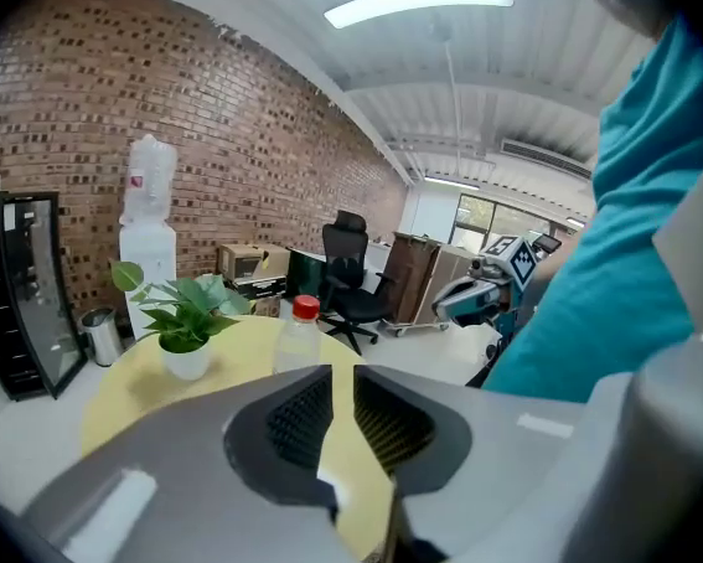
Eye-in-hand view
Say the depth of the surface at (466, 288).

0.303 metres

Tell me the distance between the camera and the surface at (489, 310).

0.272 metres

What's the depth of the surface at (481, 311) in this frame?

0.270 metres

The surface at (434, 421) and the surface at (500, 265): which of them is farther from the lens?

the surface at (500, 265)

